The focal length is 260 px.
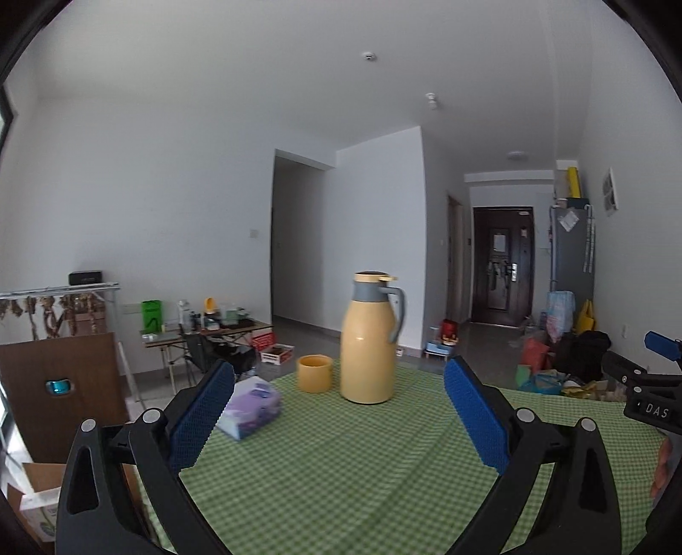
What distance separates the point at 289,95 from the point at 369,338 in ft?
8.625

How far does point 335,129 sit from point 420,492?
3458mm

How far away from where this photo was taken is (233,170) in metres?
2.434

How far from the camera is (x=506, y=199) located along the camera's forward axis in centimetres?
386.5

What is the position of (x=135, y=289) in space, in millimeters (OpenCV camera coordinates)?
(-1774, 27, 1794)

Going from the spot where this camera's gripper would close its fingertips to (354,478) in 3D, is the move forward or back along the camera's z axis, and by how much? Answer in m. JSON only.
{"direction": "forward", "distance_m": 0.208}

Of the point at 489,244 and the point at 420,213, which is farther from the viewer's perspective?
the point at 489,244

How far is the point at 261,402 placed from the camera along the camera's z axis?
482 mm

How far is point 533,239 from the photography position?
3.605 meters

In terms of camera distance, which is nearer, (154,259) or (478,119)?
(154,259)

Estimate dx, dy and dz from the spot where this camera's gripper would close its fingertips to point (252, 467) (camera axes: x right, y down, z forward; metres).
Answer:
(-0.145, 0.269, 0.217)

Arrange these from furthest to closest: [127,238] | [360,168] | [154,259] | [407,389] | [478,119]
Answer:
[360,168] > [478,119] > [154,259] > [127,238] > [407,389]

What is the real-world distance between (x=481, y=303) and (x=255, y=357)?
415.5 centimetres

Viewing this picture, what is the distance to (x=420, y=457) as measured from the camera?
380 millimetres

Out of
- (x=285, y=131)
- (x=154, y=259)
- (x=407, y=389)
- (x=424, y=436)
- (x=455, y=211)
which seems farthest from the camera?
(x=455, y=211)

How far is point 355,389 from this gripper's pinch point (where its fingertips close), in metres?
0.506

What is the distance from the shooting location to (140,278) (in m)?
1.827

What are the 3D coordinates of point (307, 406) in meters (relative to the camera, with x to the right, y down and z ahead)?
(-0.074, 0.282, 0.570)

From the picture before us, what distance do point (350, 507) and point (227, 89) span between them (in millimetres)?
2951

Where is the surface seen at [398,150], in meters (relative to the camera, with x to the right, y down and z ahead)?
(0.736, -1.674, 2.869)

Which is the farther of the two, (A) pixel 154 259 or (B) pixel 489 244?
(B) pixel 489 244

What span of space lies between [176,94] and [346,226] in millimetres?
2706

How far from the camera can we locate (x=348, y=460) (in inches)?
15.13

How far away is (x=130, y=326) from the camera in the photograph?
1.756 m

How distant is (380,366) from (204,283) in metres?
2.253

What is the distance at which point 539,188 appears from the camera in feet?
11.157

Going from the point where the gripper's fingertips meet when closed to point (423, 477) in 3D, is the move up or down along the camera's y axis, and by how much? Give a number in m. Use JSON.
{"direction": "down", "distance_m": 0.274}
